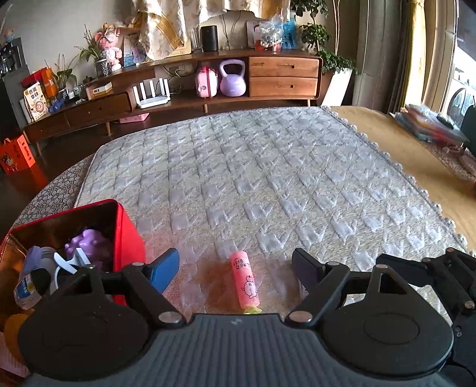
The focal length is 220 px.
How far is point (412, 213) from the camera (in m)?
0.237
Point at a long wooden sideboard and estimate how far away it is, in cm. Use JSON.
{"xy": [188, 99], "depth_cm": 148.2}
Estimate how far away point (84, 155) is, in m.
1.356
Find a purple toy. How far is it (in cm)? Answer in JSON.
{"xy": [89, 243], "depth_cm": 16.5}
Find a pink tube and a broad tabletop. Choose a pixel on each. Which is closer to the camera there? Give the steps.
Pink tube: pixel (244, 282), depth ~ 17.8 cm
Broad tabletop: pixel (267, 178), depth ~ 29.9 cm
Depths: 17.8 < 29.9
Closer: pink tube
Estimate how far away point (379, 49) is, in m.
1.105
